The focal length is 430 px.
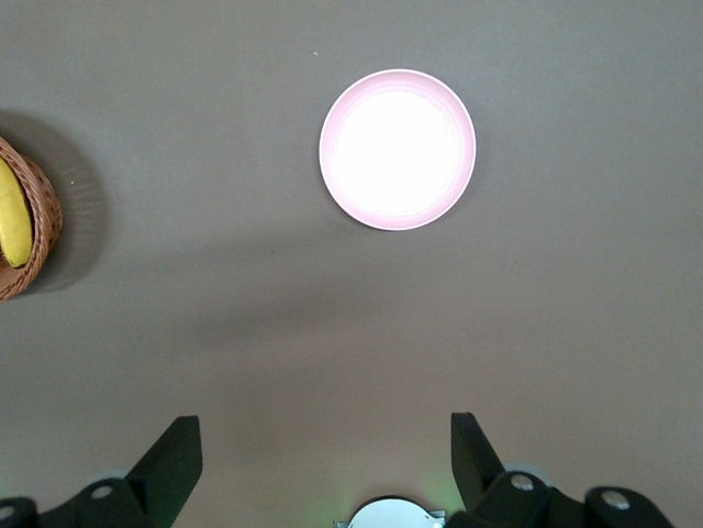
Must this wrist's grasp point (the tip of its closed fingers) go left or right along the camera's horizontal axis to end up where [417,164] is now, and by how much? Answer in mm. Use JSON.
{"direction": "right", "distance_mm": 94}

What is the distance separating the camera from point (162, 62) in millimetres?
538

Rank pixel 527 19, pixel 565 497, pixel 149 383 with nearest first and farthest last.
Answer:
pixel 565 497 < pixel 527 19 < pixel 149 383

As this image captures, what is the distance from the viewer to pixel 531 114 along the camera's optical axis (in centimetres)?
54.0

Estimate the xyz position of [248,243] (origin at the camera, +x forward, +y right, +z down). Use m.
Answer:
(0.593, -0.147, -0.031)

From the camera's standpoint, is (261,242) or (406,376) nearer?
(261,242)

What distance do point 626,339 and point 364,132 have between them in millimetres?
477

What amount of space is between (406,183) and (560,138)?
0.675ft

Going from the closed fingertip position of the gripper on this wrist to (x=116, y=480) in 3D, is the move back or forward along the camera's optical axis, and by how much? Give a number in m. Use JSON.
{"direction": "back", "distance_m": 0.057}

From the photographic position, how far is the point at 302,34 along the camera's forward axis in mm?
525

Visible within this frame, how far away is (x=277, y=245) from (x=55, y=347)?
1.262 ft

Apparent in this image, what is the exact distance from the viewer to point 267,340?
629mm

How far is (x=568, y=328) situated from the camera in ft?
2.00

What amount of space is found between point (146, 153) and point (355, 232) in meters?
0.30

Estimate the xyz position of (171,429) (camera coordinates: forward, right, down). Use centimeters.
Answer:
(13.6, -5.9, 5.3)

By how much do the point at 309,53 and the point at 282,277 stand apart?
296 millimetres

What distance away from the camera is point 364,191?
1.846 ft

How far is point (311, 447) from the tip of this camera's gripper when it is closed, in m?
0.56

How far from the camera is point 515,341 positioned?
0.62 meters

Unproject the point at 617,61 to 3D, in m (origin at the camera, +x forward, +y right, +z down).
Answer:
(0.521, 0.327, -0.253)

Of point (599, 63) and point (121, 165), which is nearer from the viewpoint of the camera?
point (599, 63)

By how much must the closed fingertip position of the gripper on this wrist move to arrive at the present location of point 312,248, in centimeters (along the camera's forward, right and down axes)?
(42.8, -4.7, -8.4)

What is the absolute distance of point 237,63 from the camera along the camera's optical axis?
53.6 cm

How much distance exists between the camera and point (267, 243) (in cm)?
59.2

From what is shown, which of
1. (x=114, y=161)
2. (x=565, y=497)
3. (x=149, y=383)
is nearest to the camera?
(x=565, y=497)

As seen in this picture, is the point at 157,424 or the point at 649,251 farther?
the point at 157,424

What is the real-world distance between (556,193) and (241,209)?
425 millimetres
